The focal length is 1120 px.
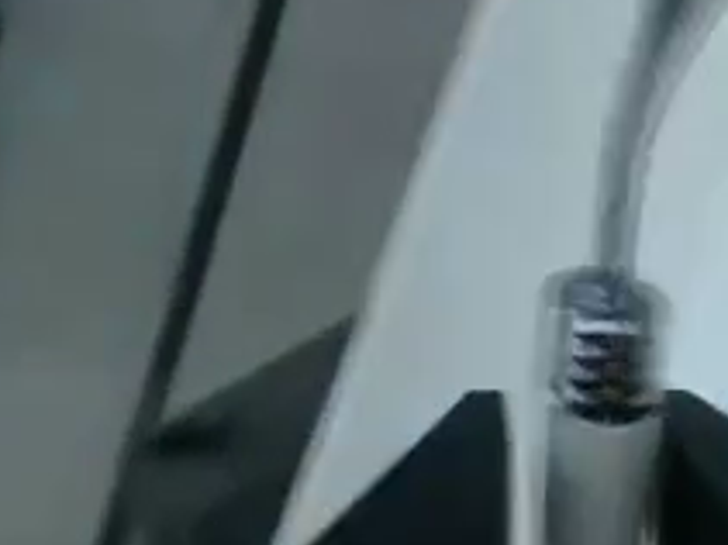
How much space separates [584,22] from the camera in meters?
0.181

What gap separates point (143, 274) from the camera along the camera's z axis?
184.7 centimetres

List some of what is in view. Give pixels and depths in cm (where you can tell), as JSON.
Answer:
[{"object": "metal collar", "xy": [602, 343], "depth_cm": 9.0}, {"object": "white-handled silver utensil", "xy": [671, 1]}]

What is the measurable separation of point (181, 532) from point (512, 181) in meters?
0.610

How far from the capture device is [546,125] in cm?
18.4

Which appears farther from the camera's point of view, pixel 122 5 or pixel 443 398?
pixel 122 5

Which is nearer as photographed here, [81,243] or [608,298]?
[608,298]

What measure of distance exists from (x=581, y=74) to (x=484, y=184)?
26 mm

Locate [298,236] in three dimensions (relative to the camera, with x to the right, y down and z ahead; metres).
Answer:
(-0.087, -0.052, 1.593)

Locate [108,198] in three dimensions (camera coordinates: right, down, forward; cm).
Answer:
(-43.0, -12.8, 196.5)

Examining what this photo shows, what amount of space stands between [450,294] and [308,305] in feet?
4.511

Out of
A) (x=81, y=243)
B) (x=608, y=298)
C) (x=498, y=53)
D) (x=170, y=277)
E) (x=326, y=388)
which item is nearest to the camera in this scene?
(x=608, y=298)

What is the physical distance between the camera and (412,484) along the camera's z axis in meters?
0.084

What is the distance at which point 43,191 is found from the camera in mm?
2123

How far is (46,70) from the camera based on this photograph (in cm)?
219.9

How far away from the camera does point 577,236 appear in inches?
7.77

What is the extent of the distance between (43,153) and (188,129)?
17.46 inches

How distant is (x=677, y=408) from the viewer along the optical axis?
0.098 meters
